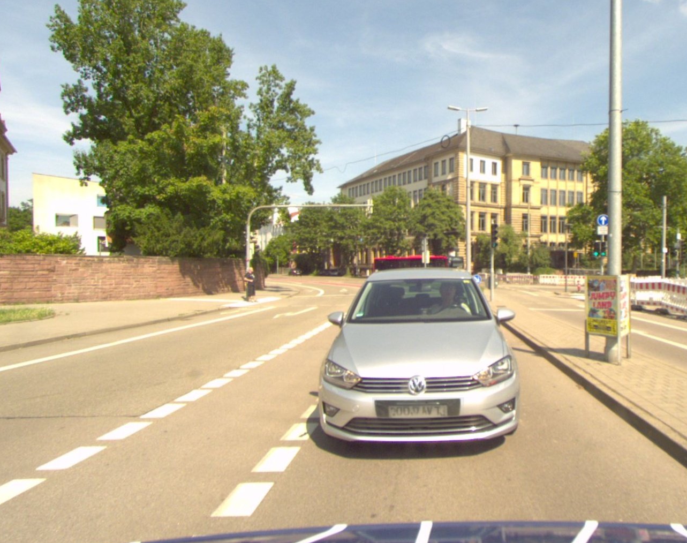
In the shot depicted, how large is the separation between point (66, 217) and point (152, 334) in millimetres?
78877

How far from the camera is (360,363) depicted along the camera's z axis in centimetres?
425

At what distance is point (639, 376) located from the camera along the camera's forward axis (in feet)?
19.7

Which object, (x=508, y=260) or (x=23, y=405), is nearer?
(x=23, y=405)

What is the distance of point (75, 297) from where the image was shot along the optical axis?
25.3 m

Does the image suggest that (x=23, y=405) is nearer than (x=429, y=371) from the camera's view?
No

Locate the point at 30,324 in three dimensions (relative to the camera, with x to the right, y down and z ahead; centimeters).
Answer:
(-899, 159, 1635)

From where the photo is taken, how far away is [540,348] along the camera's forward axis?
8.57 meters

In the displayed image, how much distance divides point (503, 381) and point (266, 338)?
9.44 meters

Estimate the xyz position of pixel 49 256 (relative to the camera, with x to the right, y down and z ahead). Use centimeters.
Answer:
(-1271, -67, 2455)

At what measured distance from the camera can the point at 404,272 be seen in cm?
4929

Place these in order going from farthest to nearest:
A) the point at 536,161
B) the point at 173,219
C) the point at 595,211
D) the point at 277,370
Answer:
1. the point at 536,161
2. the point at 595,211
3. the point at 173,219
4. the point at 277,370

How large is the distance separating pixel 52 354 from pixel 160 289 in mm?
17344

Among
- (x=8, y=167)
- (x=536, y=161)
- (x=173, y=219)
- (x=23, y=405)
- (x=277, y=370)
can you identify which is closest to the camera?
(x=23, y=405)

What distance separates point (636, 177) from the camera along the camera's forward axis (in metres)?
53.0

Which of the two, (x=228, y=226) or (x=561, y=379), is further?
(x=228, y=226)

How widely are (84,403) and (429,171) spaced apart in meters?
74.6

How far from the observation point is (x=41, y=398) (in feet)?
25.2

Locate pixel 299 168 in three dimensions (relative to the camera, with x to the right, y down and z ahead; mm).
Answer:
(-2426, -6506, 32087)

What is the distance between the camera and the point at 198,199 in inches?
1163

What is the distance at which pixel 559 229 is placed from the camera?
74.5m

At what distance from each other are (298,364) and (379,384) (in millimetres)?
5540

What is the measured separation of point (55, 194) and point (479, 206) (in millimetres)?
62351
